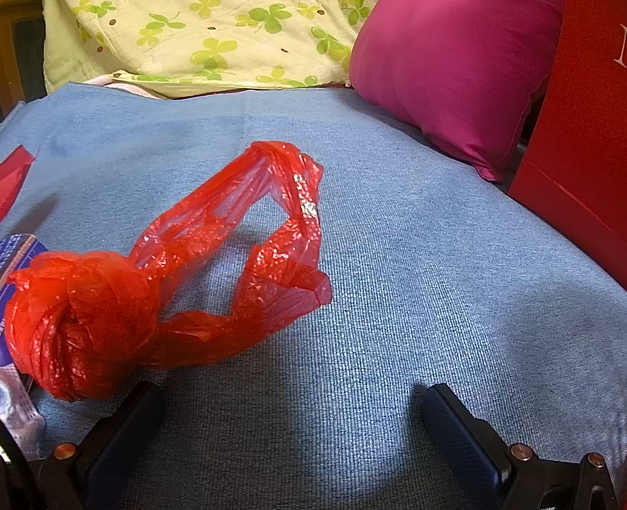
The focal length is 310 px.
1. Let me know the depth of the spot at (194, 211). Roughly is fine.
4 inches
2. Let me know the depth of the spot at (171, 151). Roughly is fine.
10 inches
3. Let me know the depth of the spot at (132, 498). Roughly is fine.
3 inches
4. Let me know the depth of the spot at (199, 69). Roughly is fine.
22 inches
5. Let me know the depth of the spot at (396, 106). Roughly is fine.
13 inches
